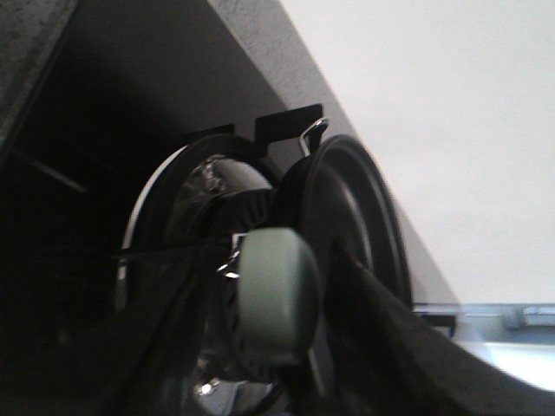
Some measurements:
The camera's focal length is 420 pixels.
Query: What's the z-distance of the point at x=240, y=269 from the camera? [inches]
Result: 4.1 in.
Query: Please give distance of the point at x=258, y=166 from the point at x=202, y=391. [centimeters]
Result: 14.2 cm.
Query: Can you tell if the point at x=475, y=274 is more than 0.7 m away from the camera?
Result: Yes.
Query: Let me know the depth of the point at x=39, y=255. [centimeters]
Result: 16.3 cm.
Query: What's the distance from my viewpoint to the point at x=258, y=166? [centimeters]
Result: 29.0 cm.
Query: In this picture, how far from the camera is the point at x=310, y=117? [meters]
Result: 0.268 m.
